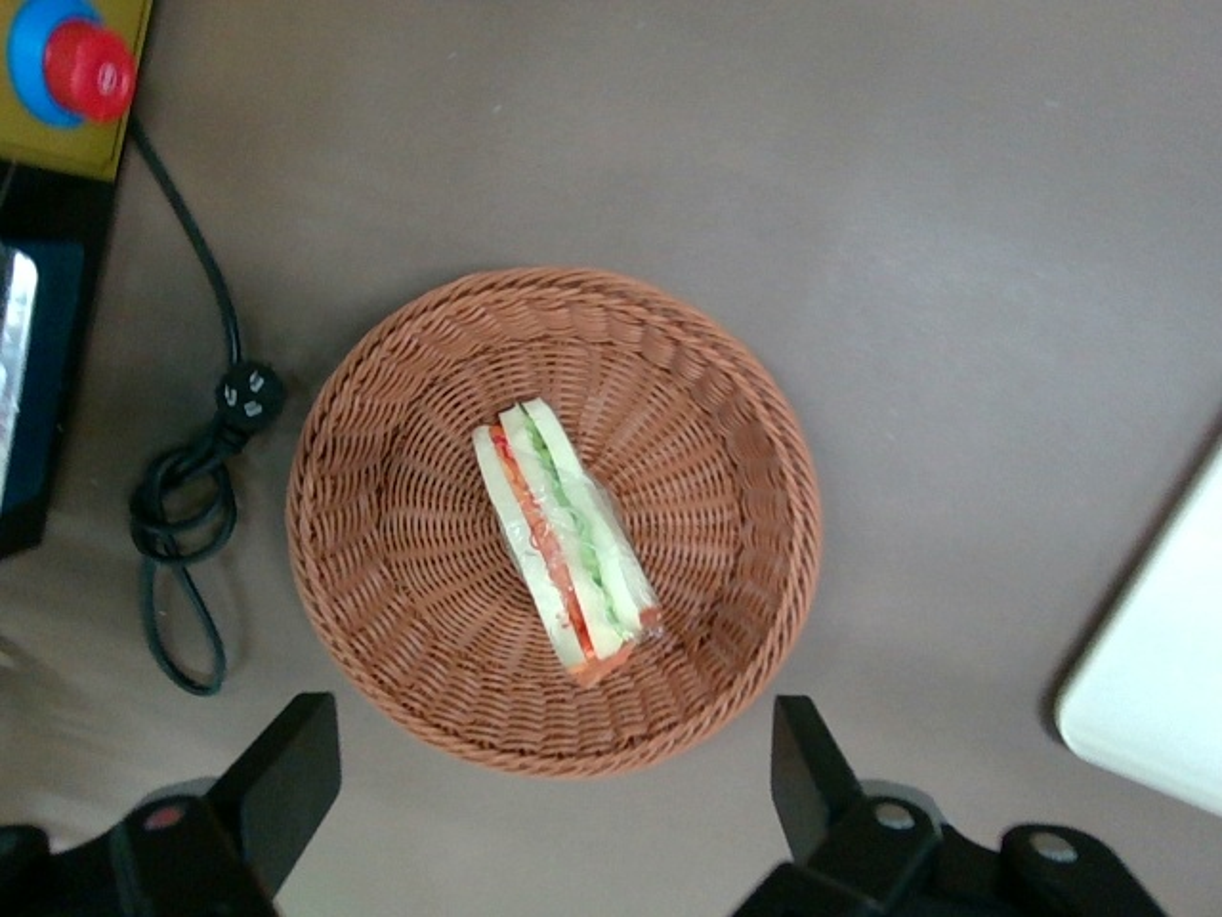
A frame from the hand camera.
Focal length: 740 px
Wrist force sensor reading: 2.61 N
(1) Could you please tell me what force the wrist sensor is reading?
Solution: It reads 2.61 N.
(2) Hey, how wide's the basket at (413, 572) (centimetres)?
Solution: 28.9 cm.
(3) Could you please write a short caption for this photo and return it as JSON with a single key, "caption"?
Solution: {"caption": "A wrapped sandwich in a round woven basket, seen from above between two black gripper fingers"}
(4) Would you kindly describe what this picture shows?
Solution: A top-down view shows a round brown wicker basket holding a wrapped sandwich on a grey surface, with a coiled black power cable and a red button on a yellow box to the left, part of a white object to the right, and two black gripper fingers at the bottom.
